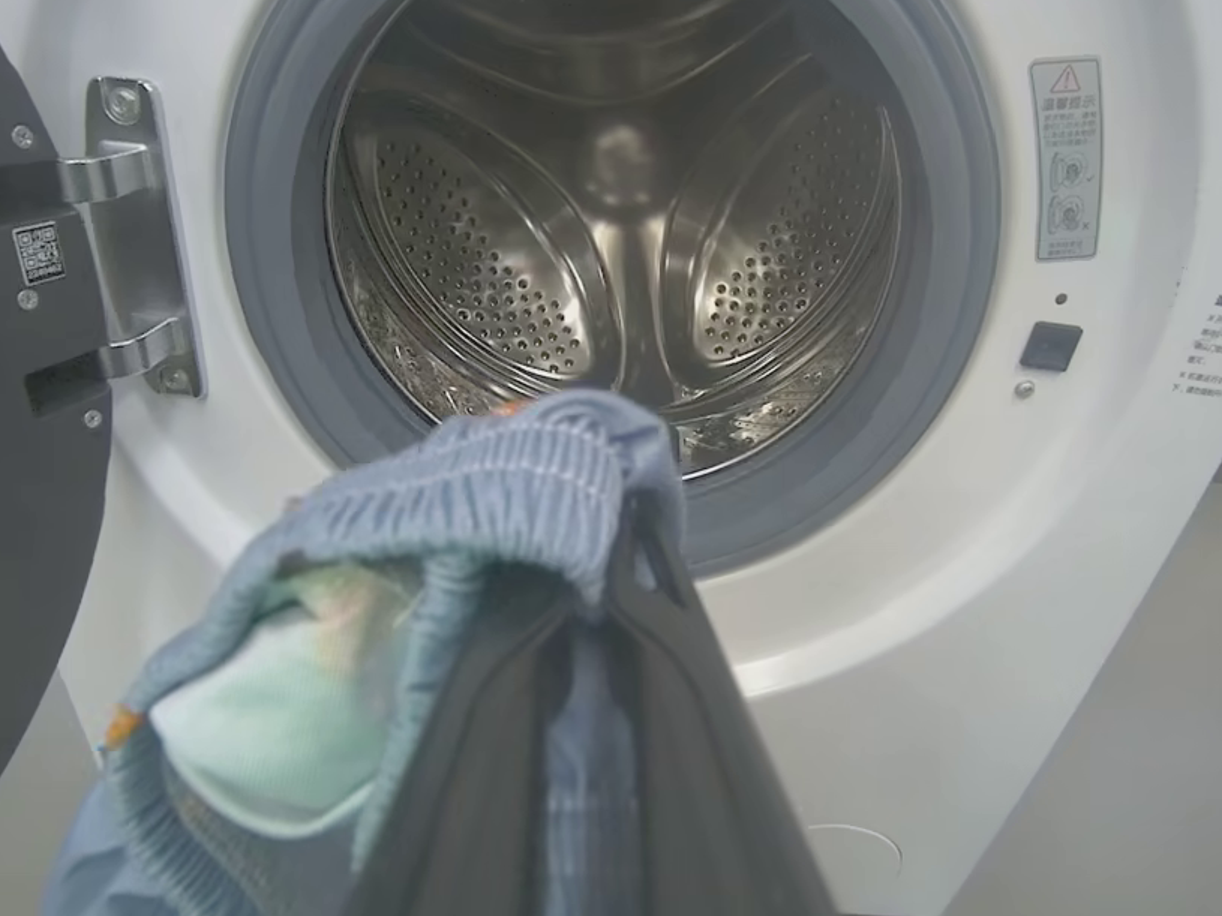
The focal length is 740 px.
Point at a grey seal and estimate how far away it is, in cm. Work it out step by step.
Location: (279, 213)
Edges: (245, 57), (991, 283)
Apparent size = √((991 − 245)² + (283 − 57)²) = 779 px
Physical size ≈ 30.3 cm
Depth = focal length × physical size ÷ apparent size = 740 × 30.3 ÷ 779 = 28.8 cm
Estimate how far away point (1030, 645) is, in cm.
37.1
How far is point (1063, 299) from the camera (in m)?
0.30
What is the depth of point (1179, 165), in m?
0.27
